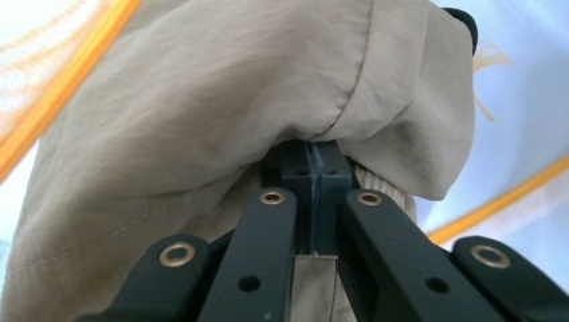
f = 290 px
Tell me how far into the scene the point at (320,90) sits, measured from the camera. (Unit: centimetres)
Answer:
approximately 7.3 centimetres
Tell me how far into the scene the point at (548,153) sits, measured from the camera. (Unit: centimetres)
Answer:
approximately 15.1 centimetres
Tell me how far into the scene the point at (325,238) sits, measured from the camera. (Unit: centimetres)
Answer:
approximately 6.9 centimetres
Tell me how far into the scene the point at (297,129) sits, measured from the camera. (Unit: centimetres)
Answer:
approximately 7.4 centimetres
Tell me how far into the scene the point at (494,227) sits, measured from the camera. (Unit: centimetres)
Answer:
approximately 13.5 centimetres
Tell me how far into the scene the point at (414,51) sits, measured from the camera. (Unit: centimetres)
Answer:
approximately 7.9 centimetres
